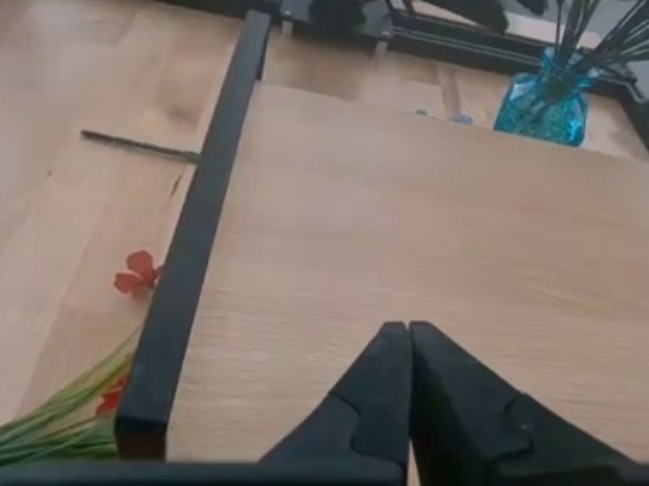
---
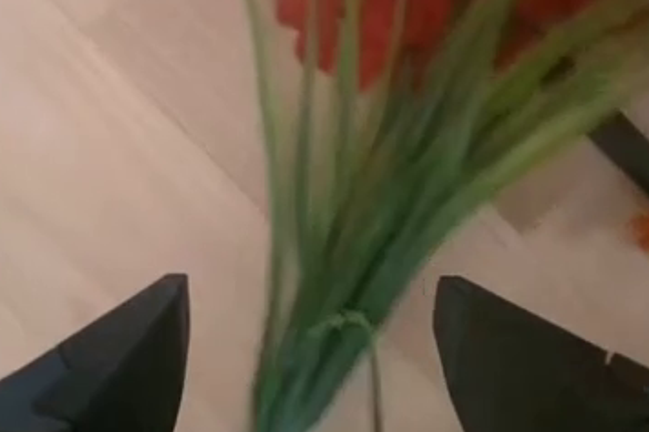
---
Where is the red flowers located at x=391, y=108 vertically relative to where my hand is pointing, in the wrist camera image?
Shift 2.2 centimetres up to line up.
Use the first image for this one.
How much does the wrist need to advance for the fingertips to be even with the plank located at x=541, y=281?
Estimated 10.9 centimetres.
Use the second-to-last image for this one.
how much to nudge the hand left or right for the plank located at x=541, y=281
That's 6.5 centimetres right.
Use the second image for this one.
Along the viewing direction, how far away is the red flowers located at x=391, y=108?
Depth: 16.0 centimetres.
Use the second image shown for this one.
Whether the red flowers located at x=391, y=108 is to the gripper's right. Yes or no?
Yes
